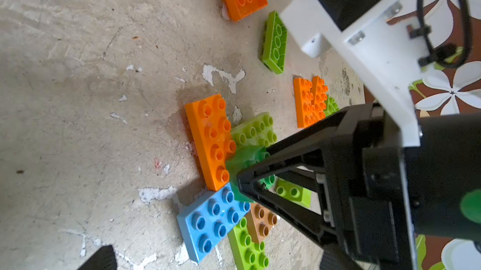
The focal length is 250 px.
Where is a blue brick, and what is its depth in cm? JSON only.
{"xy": [209, 218], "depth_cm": 17.6}
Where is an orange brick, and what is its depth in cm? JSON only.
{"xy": [209, 123], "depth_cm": 18.7}
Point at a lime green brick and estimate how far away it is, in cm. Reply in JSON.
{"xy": [248, 251], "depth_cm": 21.2}
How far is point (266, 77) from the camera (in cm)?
28.5
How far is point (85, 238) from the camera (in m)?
0.131
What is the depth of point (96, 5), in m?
0.147
